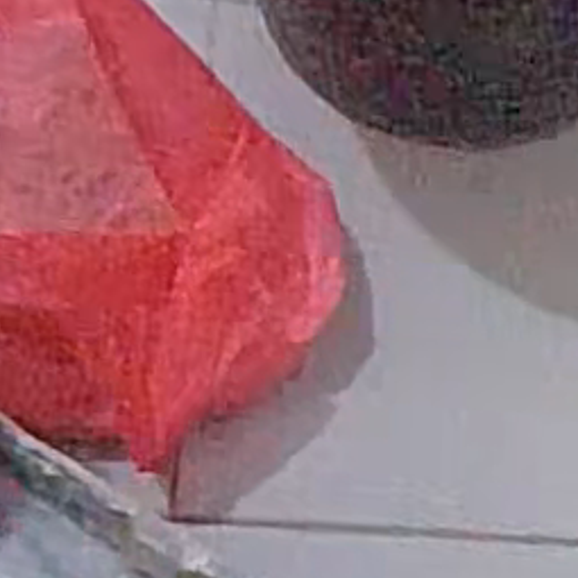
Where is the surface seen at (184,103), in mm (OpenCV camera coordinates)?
(-46, -81, 626)

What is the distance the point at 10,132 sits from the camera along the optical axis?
58.0 centimetres

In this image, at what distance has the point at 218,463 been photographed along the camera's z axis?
0.656 m

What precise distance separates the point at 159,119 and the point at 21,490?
0.169 metres

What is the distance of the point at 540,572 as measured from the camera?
65.7 cm

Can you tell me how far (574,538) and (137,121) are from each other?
0.280m

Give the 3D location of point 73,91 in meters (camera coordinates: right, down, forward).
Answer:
(-0.088, -0.081, 0.587)

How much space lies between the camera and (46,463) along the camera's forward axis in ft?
1.953

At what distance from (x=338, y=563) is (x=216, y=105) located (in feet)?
0.726

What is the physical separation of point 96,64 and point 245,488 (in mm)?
211

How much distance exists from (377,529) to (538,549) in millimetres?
77

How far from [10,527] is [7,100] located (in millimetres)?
177

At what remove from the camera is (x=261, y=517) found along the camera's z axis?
2.183 feet

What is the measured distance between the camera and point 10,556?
593 millimetres

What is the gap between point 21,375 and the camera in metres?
0.618

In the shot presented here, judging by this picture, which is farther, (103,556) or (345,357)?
(345,357)

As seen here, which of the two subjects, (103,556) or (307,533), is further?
(307,533)

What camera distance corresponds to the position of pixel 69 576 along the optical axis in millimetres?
586

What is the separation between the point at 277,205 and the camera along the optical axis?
647 millimetres

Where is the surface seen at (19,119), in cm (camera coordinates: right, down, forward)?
(-10.8, -6.8, 57.7)
